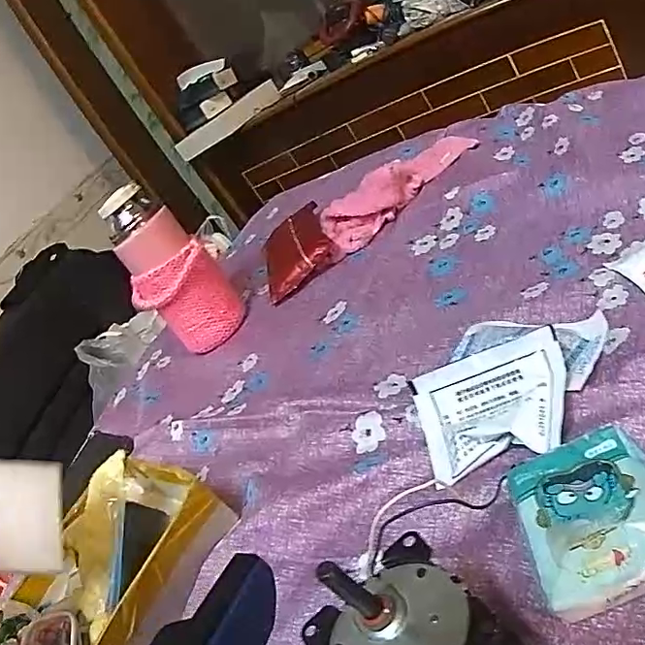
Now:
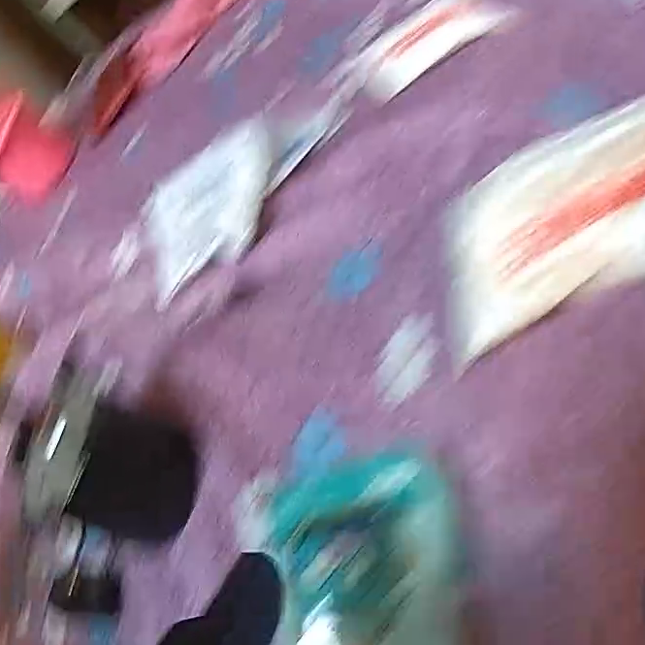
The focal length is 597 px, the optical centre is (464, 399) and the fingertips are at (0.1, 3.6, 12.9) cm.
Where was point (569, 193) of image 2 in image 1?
out of view
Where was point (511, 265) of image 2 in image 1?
out of view
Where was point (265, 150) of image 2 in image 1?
[558, 360]
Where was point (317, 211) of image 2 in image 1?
[625, 424]
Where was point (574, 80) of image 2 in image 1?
out of view
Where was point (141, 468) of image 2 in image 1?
out of view
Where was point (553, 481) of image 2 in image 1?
out of view
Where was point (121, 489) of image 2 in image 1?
out of view
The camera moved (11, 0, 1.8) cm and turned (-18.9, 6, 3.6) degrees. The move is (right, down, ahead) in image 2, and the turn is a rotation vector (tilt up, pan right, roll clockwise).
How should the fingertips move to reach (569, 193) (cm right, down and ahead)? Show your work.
Match in image 1: out of view, so can't triangulate
Estimated depth ≈ 19.0 cm
Right of the camera ≈ 3.5 cm
Down from the camera ≈ -6.9 cm
From the fingertips = (right, down, depth) − fingertips = (3.5, -6.9, 19.0) − (0.1, 3.6, 12.9) = (3.4, -10.5, 6.1) cm
Between the fingers? no
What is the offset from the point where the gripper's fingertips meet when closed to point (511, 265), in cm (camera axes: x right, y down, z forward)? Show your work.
Match in image 1: out of view, so can't triangulate
Estimated depth ≈ 19.0 cm
Right of the camera = (x − centre x) × depth / focal length = (511 − 464) × 19.0 / 597 = 1.5 cm
Down from the camera = (y − centre y) × depth / focal length = (265 − 399) × 19.0 / 597 = -4.3 cm
From the fingertips = (right, down, depth) − fingertips = (1.5, -4.3, 19.0) − (0.1, 3.6, 12.9) = (1.4, -7.9, 6.1) cm
Between the fingers? no
